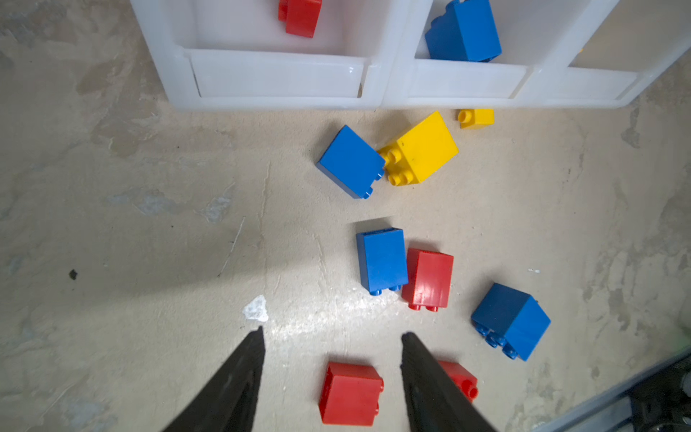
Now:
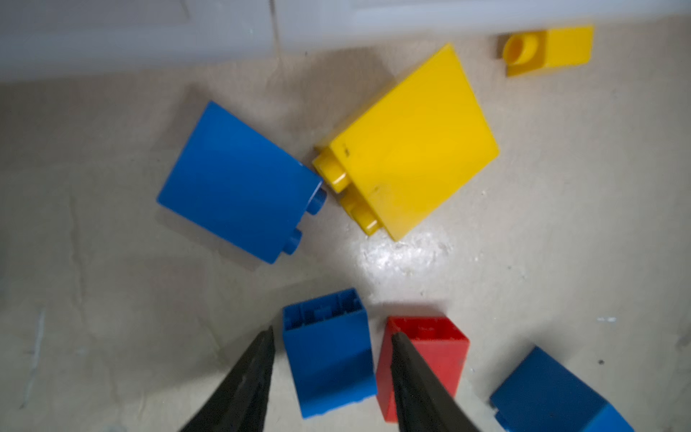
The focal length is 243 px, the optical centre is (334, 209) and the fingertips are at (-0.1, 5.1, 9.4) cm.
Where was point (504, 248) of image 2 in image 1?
[469, 215]
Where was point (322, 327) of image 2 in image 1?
[381, 236]
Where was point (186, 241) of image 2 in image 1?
[315, 190]
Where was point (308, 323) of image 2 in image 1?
[374, 233]
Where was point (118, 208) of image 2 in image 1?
[288, 170]
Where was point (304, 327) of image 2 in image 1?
[372, 235]
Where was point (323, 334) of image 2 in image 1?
[381, 241]
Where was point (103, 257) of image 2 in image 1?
[277, 194]
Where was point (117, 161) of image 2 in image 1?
[292, 149]
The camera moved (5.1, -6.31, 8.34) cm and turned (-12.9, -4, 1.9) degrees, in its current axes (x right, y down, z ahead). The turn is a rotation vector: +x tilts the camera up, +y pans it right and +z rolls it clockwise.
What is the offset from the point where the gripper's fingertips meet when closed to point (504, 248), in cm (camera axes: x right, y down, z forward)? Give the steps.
In image 1: (469, 215)
Lens distortion: small
With the camera's turn undone = (469, 215) rotated by (12.9, 4, -1.9) degrees = (495, 154)
Parallax in y = 154 - 248 = -94 px
Pixels from centre = 154 - 209 = -55 px
Depth = (focal length · move down - pixels from centre · move ahead) / parallax = (243 · (-6.31) - (-55) · 8.34) / (-94) = (-1533.33 - (-458.7)) / (-94) = -1074.63 / (-94) = 11.4 cm
Right of the camera = (x - centre x) · depth / focal length = (504 - 334) · 11.4 / 243 = 8.0 cm
Down from the camera = (y - centre y) · depth / focal length = (248 - 209) · 11.4 / 243 = 1.8 cm
Offset = (right, down, depth) - fingertips = (8.0, 1.8, 11.4) - (-0.1, 5.1, 9.4) = (8.1, -3.3, 2.0) cm
Between the fingers? no
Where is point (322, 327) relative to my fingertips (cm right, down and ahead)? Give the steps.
In image 1: (381, 236)
Lens distortion: small
With the camera's turn undone = (381, 236) rotated by (12.9, 4, -1.9) degrees = (399, 179)
Parallax in y = 179 - 327 = -148 px
Pixels from centre = 179 - 209 = -30 px
Depth = (focal length · move down - pixels from centre · move ahead) / parallax = (243 · (-6.31) - (-30) · 8.34) / (-148) = (-1533.33 - (-250.2)) / (-148) = -1283.13 / (-148) = 8.7 cm
Right of the camera ≈ -0.4 cm
Down from the camera ≈ 3.9 cm
Offset = (right, down, depth) - fingertips = (-0.4, 3.9, 8.7) - (-0.1, 5.1, 9.4) = (-0.3, -1.2, -0.7) cm
Between the fingers? maybe
